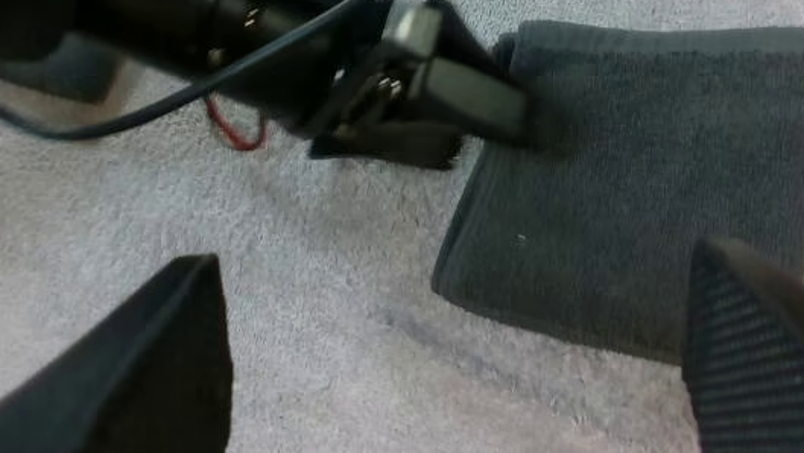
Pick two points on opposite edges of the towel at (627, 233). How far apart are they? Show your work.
Real size ≈ 15.1 cm
Edges: (603, 348), (670, 32)
Apparent size = √((670 - 603)² + (348 - 32)²) = 323 px
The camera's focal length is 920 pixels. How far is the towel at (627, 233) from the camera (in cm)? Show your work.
Depth = focal length × real size / apparent size = 920 × 15.1 / 323 = 43.0 cm
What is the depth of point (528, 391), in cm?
39.1
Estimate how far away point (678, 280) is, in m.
0.387
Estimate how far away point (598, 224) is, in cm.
40.8
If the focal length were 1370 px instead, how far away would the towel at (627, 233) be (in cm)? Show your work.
Depth = focal length × real size / apparent size = 1370 × 15.1 / 323 = 64.0 cm
